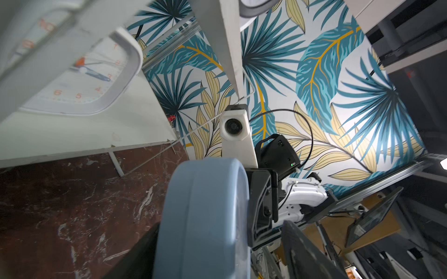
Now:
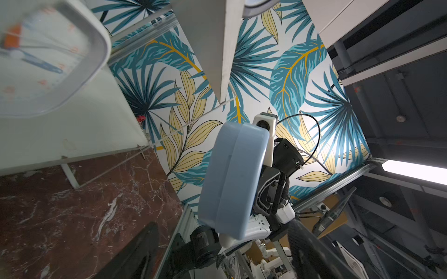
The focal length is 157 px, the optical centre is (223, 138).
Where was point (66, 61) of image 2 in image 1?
[113, 72]
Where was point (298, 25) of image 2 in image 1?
[328, 10]
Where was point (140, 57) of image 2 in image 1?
[170, 62]
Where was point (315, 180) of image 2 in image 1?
[351, 179]
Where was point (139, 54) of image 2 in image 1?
[169, 59]
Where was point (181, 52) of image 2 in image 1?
[206, 54]
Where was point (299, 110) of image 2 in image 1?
[331, 102]
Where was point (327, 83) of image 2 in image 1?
[364, 70]
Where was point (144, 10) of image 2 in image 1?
[173, 19]
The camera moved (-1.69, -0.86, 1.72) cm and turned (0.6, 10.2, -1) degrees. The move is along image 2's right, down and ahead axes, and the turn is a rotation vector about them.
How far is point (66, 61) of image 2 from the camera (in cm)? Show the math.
In image 1: (113, 72)
Lens distortion: small, but non-square pixels can throw off triangulation
Depth by eye ≈ 11.7 cm
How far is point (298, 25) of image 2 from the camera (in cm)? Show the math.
In image 1: (328, 10)
Lens distortion: small, but non-square pixels can throw off triangulation
Depth by eye ≈ 75.0 cm
